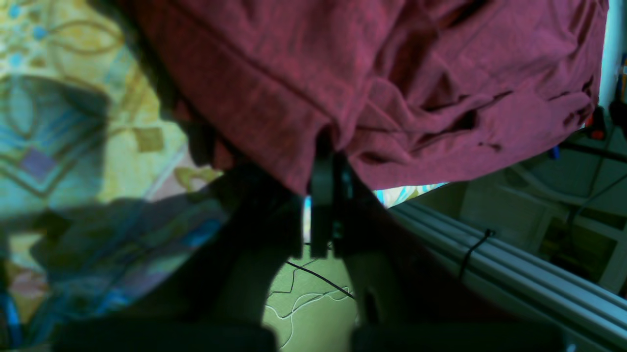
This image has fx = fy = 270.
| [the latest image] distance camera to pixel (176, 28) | 2.7 in |
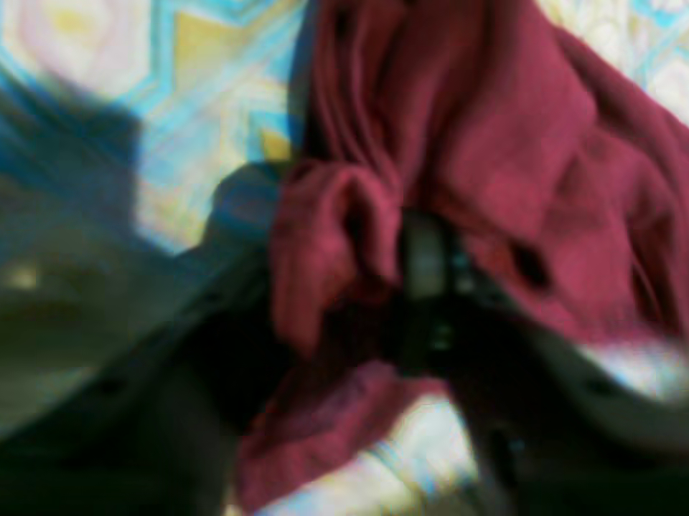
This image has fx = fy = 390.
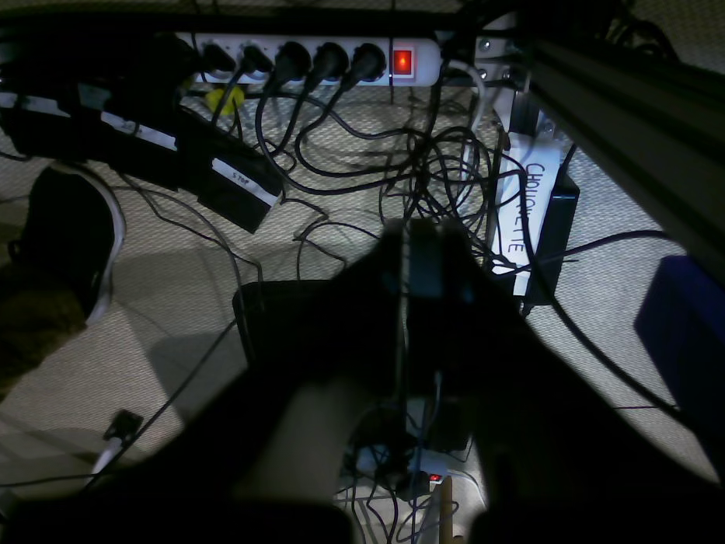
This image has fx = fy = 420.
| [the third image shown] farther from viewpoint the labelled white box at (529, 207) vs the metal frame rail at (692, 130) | The labelled white box |
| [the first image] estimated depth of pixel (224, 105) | 3.1 in |
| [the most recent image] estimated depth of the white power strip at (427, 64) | 18.1 in |
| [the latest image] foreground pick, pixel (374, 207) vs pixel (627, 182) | Pixel (627, 182) |
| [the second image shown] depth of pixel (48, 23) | 2.8 in |
